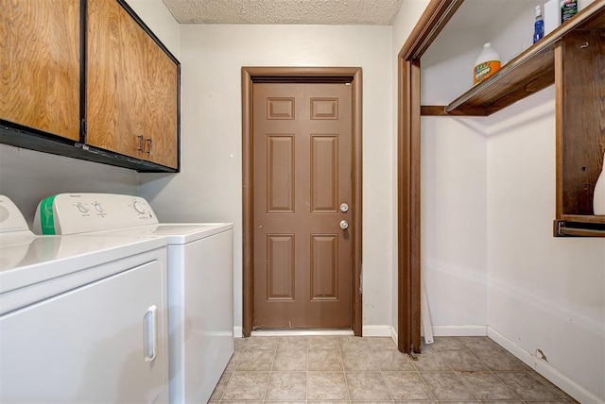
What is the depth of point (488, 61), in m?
1.706
